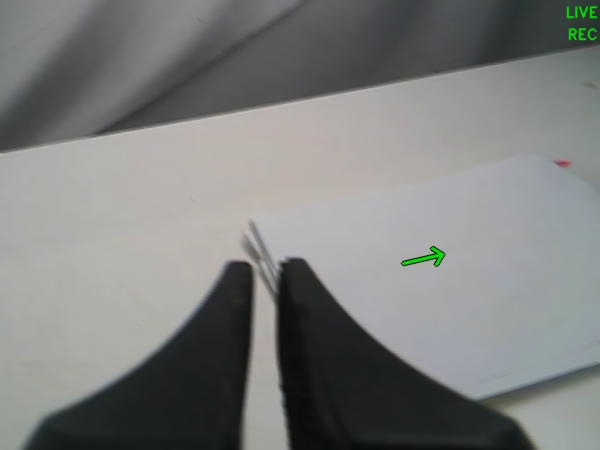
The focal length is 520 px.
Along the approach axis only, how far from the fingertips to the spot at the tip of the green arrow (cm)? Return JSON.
{"value_cm": 27.3}
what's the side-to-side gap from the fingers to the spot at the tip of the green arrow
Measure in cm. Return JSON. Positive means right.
{"right_cm": 14.5}
